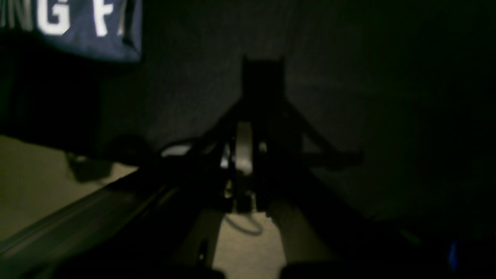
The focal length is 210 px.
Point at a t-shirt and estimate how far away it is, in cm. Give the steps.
Location: (77, 31)
Opposite edges: (23, 31), (142, 31)
Apparent size = 142 − 23 = 119 px
Real size ≈ 10.2 cm
Depth = focal length × real size / apparent size = 210 × 10.2 / 119 = 18.0 cm
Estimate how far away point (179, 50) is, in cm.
17.6
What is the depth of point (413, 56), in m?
0.169
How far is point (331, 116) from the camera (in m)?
0.178
